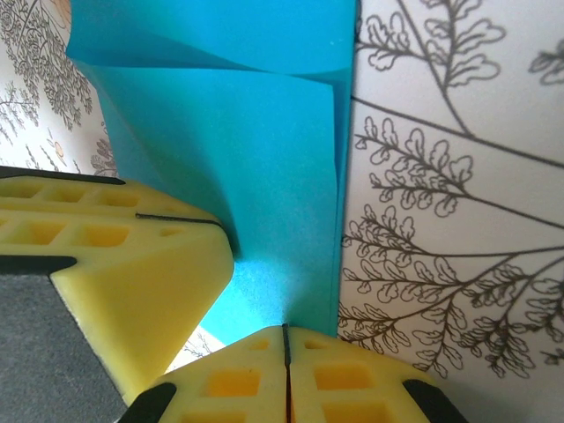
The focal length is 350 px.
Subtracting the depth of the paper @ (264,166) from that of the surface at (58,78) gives six centimetres.
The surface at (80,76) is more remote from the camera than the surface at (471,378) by six centimetres.
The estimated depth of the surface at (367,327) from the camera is seven centimetres.
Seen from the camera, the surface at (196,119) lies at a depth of eight centimetres.
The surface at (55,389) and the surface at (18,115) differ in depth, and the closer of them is the surface at (55,389).
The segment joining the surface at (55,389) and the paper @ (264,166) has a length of six centimetres.
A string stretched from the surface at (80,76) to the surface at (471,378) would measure fourteen centimetres.
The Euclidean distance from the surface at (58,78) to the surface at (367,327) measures fourteen centimetres.
